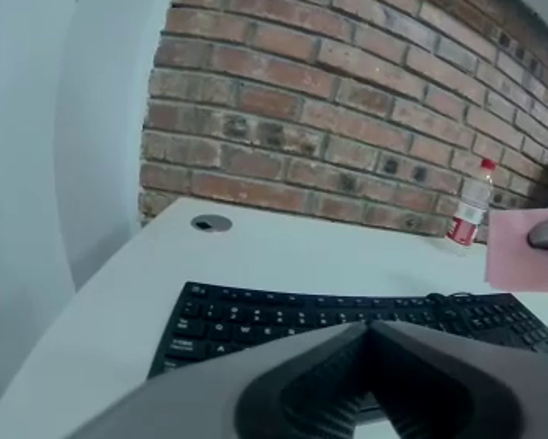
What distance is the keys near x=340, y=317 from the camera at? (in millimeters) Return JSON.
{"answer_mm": 206}
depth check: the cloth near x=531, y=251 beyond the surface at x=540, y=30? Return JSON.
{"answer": false}
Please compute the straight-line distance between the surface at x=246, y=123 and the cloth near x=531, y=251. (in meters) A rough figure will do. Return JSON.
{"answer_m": 0.48}
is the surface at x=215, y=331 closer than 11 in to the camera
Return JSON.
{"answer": true}
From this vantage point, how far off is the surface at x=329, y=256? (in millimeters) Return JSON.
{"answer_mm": 371}
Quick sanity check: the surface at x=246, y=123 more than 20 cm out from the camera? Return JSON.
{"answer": true}
